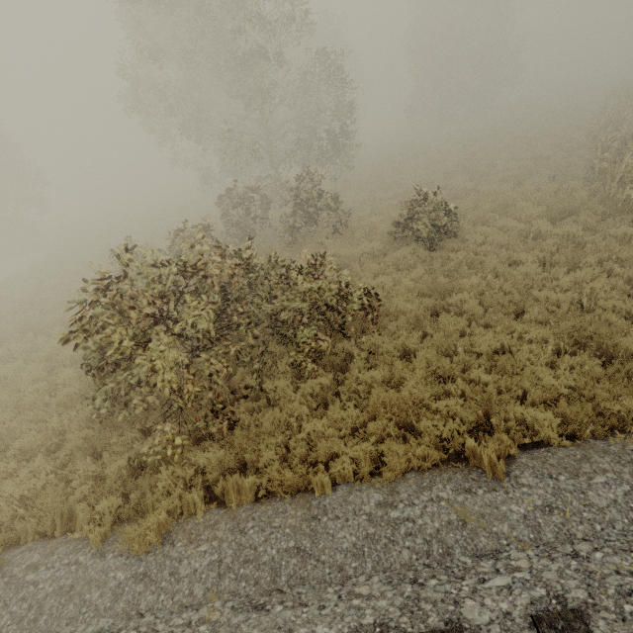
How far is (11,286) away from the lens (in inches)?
770

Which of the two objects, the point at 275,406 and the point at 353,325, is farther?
the point at 353,325

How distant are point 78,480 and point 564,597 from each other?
288 inches

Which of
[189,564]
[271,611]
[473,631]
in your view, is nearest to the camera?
[473,631]

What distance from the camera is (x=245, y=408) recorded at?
21.2ft

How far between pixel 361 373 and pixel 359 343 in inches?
37.5

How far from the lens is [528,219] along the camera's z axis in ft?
35.9

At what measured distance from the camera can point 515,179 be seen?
15117mm

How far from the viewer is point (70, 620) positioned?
377cm

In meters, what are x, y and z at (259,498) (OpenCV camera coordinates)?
(-0.88, 2.83, 4.90)

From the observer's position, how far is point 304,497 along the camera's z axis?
4.52 metres

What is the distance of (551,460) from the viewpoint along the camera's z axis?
415cm

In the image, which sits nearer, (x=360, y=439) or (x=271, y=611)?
(x=271, y=611)

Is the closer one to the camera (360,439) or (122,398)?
(360,439)

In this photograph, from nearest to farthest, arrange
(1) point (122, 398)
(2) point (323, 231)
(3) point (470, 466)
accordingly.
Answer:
(3) point (470, 466)
(1) point (122, 398)
(2) point (323, 231)

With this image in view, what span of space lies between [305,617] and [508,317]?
6.50m

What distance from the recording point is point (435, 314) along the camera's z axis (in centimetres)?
817

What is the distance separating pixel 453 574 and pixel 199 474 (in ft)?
13.1

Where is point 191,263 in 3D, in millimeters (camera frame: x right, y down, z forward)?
(-2343, -991, 5926)

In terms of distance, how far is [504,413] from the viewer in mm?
5027
